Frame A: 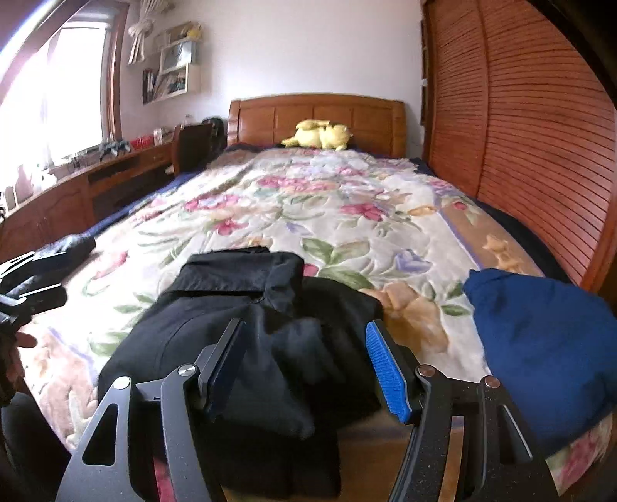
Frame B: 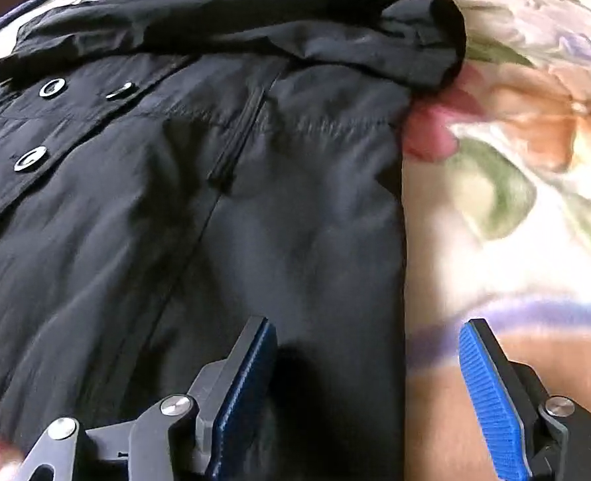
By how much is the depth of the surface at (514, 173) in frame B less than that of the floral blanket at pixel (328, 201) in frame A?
506 mm.
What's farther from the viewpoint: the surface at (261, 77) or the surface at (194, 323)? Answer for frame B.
The surface at (261, 77).
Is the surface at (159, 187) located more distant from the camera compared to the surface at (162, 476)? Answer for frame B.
Yes.
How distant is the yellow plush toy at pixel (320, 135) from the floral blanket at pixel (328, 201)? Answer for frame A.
954 mm.
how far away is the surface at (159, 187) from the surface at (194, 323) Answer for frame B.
65 mm.
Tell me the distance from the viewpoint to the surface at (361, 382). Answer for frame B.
113 mm.
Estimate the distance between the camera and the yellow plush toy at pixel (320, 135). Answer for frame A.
1389 mm.
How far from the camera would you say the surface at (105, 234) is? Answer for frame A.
581 mm.
